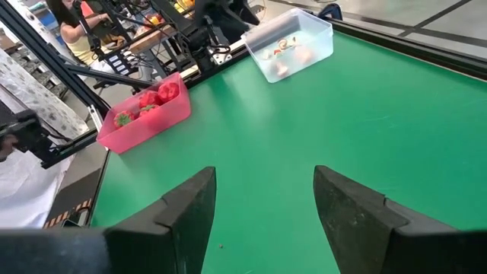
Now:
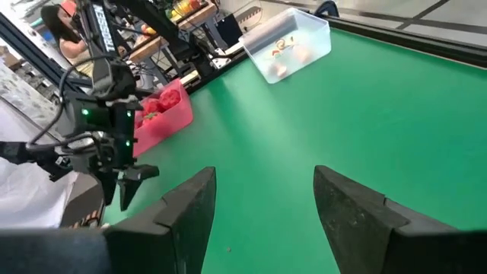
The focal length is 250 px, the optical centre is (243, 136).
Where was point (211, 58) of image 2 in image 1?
[212, 53]
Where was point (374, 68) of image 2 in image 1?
[374, 73]
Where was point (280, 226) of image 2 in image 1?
[273, 225]
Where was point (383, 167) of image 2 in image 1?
[378, 172]
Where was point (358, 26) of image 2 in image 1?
[361, 30]
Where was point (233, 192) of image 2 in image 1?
[228, 189]
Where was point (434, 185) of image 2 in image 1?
[428, 192]
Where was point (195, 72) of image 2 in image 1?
[195, 67]
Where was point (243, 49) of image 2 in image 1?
[244, 46]
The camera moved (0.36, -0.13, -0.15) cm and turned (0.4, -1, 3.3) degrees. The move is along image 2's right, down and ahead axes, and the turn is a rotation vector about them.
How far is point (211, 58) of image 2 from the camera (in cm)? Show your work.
Match in image 1: (212, 53)
Lens distortion: small
With the camera's turn undone = (212, 53) rotated by (-0.4, 1, -3.3) degrees = (212, 57)
Disparity in x = 212 - 211 = 1 px, too small to triangulate
Depth ≈ 83.7 cm
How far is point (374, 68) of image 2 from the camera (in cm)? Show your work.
Match in image 1: (374, 73)
Lens distortion: small
With the camera's turn undone = (374, 73) rotated by (-0.4, 1, -3.3) degrees = (376, 67)
Disparity in x = 376 - 374 = 2 px, too small to triangulate
Depth ≈ 48.3 cm
